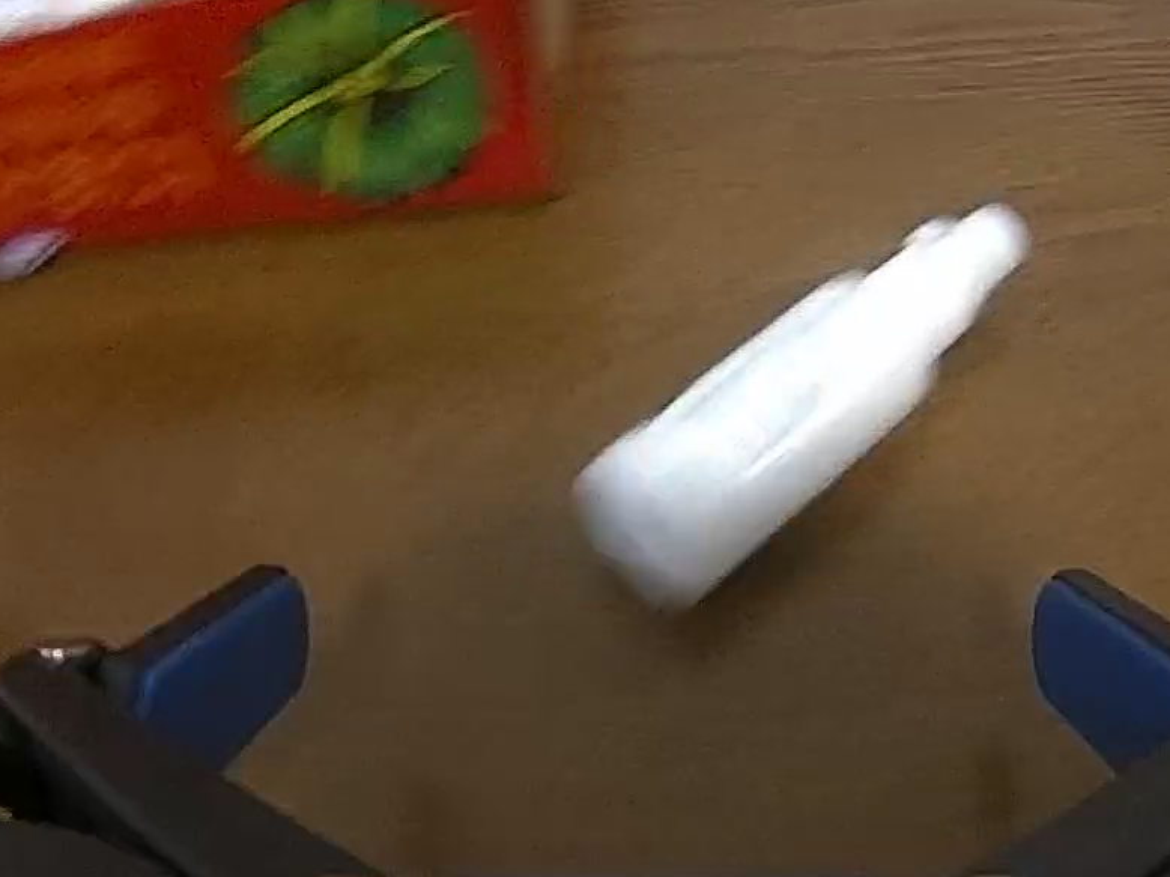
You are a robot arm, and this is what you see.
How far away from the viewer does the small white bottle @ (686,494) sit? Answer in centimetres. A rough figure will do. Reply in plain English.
As far as I can tell, the small white bottle @ (686,494) is 17 cm from the camera.
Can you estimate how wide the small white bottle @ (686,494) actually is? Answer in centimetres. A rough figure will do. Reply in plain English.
The physical width of the small white bottle @ (686,494) comes out to 3 cm.
